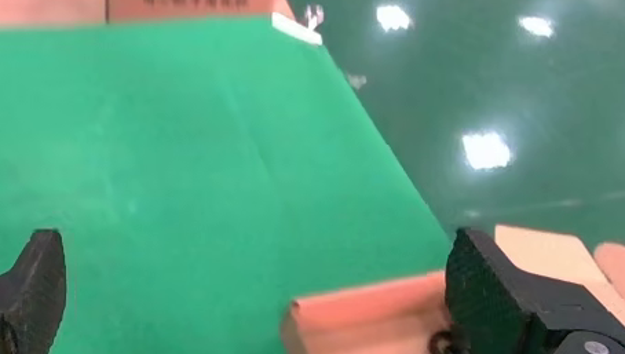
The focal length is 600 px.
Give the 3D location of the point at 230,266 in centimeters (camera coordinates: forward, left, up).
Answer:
(52.9, 7.4, -8.0)

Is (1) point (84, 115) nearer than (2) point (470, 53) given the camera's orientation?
Yes

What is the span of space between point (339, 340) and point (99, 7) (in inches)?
71.83

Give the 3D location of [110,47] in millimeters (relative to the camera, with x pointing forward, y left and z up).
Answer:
(728, 251, 161)

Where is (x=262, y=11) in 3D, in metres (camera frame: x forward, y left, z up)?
(1.603, 0.138, 0.432)

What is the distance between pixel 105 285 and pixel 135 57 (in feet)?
1.114

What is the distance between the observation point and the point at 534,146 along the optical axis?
184.5cm

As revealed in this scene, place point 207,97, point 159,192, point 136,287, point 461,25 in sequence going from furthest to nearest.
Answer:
1. point 461,25
2. point 207,97
3. point 159,192
4. point 136,287

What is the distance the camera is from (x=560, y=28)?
236.6 cm

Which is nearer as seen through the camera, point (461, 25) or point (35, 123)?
point (35, 123)

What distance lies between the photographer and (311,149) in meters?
0.666

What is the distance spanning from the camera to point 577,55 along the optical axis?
223.0 cm

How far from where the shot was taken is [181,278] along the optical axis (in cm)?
50.7

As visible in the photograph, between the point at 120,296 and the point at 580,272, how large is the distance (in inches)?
16.70

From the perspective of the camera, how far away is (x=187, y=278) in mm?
509

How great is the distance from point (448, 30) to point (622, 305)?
177.4cm

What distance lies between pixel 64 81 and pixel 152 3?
89.0 cm

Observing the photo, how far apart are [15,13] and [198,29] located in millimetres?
1408

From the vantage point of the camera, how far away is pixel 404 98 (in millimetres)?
1912

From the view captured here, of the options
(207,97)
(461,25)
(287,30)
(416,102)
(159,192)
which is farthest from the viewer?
(461,25)

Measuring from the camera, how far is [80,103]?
0.642 m

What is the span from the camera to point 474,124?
185.4 cm

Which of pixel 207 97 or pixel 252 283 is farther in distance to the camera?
pixel 207 97
